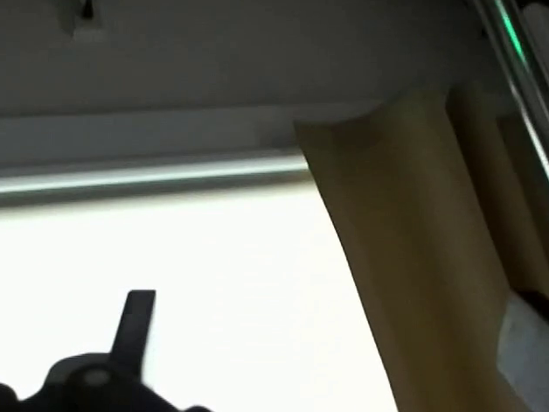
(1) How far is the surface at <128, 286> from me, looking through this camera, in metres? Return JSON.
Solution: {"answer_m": 1.27}
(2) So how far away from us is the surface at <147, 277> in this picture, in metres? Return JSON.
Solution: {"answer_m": 1.29}
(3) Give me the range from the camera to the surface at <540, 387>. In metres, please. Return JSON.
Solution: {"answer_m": 0.15}
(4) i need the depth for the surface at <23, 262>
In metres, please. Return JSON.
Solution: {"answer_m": 1.23}
